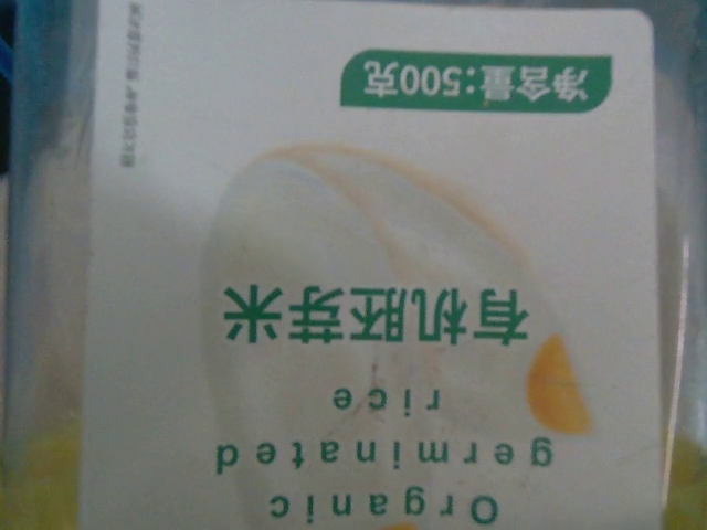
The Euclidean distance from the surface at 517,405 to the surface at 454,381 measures 0.5 inches.
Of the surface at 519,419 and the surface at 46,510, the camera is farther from the surface at 519,419.
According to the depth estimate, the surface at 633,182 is 3.3 inches from the camera.
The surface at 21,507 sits 2.3 inches from the camera.
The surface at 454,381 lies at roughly 3.2 inches from the camera.
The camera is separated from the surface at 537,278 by 3.3 inches.
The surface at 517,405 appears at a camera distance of 3.2 inches.
